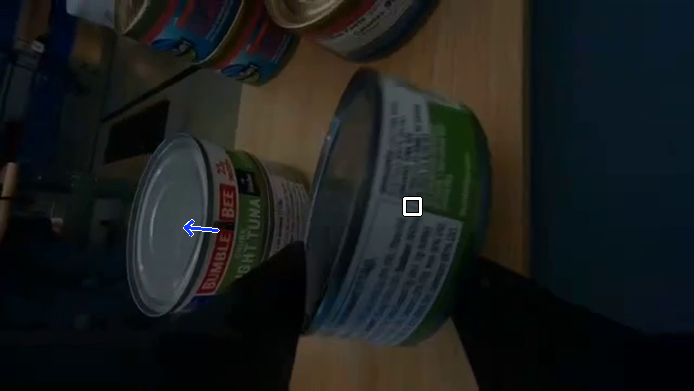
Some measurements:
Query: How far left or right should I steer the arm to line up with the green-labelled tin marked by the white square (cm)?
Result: Something like 0.4 cm right.
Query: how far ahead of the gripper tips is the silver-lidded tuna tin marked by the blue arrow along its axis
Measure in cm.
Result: About 4.0 cm.
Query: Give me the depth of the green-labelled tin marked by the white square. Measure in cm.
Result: Maybe 7.9 cm.
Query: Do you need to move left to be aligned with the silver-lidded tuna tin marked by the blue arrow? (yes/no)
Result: Yes.
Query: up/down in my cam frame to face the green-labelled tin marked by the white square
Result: It has to go up to point at the green-labelled tin marked by the white square.
